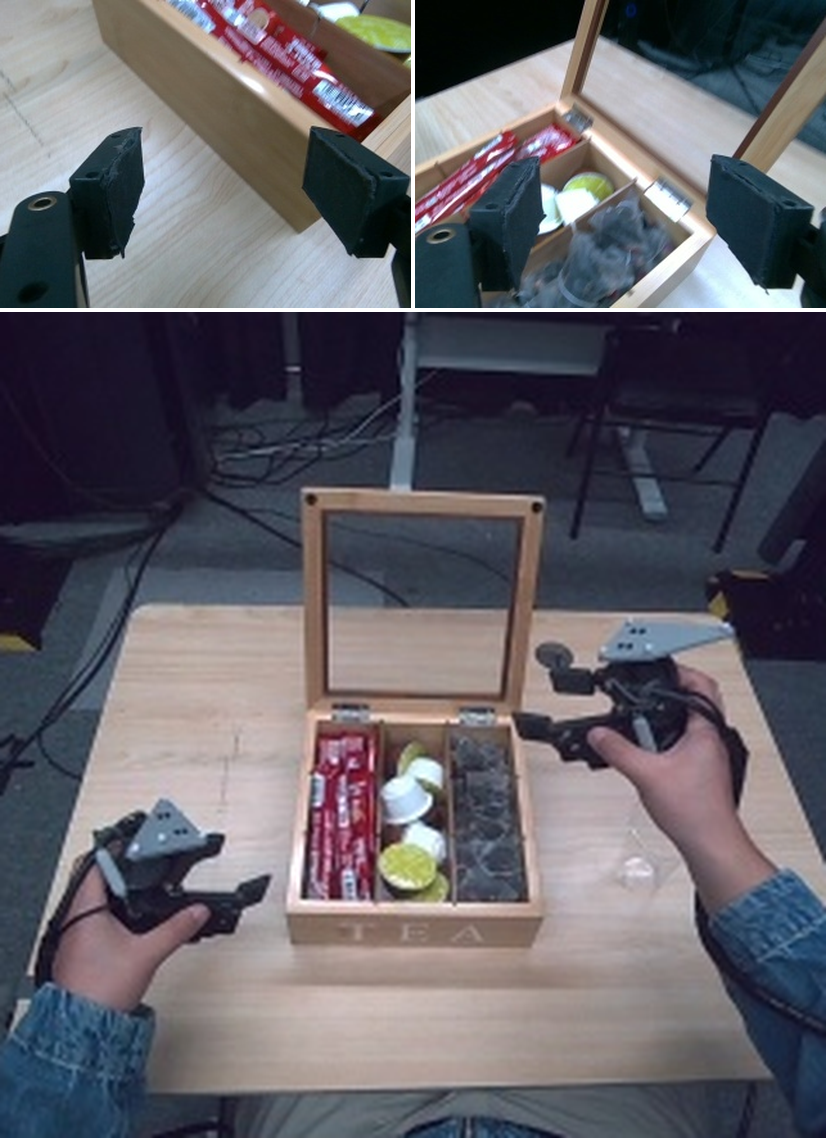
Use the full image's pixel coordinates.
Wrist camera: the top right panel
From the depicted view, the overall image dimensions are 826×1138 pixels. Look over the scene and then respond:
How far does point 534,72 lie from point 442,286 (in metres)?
0.507

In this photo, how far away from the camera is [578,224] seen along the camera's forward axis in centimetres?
23.1

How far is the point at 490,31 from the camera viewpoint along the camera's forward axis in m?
1.285

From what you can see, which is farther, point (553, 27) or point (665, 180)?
point (553, 27)

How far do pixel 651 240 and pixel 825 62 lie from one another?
0.565ft

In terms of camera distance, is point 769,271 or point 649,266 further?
point 649,266

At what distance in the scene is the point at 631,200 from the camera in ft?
0.800

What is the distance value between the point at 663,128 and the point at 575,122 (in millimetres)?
99

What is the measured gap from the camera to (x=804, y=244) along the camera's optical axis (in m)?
0.069

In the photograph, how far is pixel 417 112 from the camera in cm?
42.4

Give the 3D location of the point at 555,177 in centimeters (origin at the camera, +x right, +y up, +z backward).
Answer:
(-6.6, -2.4, -28.2)

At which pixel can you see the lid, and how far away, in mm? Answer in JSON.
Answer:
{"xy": [586, 48], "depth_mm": 293}

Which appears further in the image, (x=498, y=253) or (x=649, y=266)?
(x=649, y=266)

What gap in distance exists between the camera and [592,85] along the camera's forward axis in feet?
1.032

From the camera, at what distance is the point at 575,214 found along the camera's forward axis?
9.64 inches

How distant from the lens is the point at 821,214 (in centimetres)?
32.6

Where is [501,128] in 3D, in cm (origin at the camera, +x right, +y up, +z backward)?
(-13.0, 2.7, -29.7)

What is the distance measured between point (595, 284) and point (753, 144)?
0.493 ft
